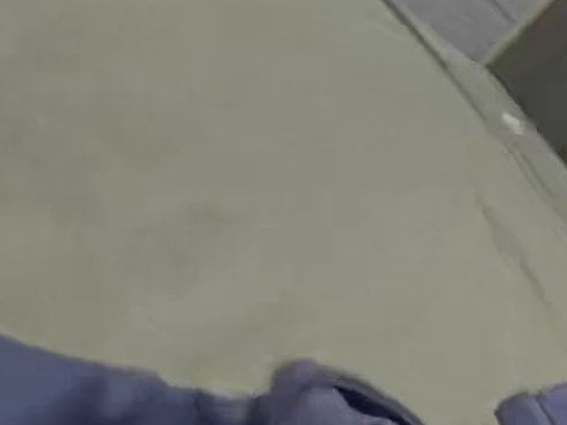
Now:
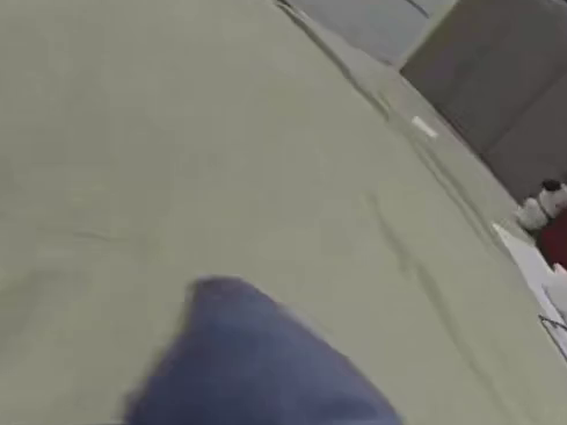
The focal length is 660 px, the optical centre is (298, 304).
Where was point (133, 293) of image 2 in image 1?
[289, 234]
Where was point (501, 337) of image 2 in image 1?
out of view
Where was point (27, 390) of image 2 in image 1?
[211, 303]
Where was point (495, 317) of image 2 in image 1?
out of view
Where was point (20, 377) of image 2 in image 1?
[205, 292]
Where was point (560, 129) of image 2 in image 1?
out of view
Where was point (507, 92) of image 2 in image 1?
out of view
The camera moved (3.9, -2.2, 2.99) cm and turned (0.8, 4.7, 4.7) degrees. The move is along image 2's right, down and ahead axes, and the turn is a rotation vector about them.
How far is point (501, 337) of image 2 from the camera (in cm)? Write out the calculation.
Same point in image 1: out of view, so can't triangulate
Depth by eye ≈ 56.1 cm
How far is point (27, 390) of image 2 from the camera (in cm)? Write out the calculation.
Same point in image 1: (211, 303)
Lens distortion: too large to triangulate
Depth by eye ≈ 20.6 cm
